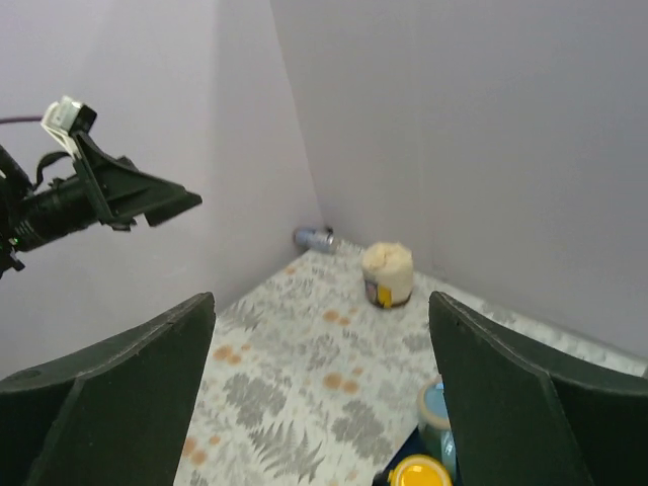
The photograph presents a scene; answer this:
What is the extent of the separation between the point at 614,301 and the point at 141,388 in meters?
0.836

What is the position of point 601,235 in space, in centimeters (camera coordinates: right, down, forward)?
(46.7, -2.0, 66.2)

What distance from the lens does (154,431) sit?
0.097 metres

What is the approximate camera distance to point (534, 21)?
1.900ft

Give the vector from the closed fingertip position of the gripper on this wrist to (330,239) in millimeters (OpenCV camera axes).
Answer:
(19, -42, 978)

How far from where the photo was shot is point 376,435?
2.288ft

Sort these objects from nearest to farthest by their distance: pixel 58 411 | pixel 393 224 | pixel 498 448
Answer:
pixel 58 411 < pixel 498 448 < pixel 393 224

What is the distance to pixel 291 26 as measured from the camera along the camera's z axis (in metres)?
0.929

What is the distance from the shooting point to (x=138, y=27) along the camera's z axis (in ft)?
2.484

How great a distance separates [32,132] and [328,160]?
2.164ft

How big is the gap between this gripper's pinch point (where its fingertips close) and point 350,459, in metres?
0.628

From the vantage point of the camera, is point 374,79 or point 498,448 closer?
point 498,448

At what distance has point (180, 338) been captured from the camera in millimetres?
114

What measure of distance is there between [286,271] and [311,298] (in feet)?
0.480

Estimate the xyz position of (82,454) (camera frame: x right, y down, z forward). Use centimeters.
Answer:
(-4.3, 3.6, 6.9)

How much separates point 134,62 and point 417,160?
0.609m

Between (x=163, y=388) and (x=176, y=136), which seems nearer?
(x=163, y=388)

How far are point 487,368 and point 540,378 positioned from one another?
23mm

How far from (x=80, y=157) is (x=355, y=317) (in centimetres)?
67.0

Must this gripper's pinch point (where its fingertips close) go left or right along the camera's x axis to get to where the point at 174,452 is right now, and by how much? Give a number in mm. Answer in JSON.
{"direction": "left", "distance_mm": 40}

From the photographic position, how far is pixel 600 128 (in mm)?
584

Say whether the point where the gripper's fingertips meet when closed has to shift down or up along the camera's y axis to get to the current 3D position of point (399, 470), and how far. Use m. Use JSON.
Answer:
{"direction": "down", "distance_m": 0.299}

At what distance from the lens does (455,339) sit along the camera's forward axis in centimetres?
11.7

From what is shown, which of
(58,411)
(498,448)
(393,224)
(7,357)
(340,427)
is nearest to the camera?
(58,411)

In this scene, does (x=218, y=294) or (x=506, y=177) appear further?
(x=218, y=294)

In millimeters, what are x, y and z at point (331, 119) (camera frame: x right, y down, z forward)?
(18, -320, 997)

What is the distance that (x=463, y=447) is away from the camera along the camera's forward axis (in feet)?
0.364
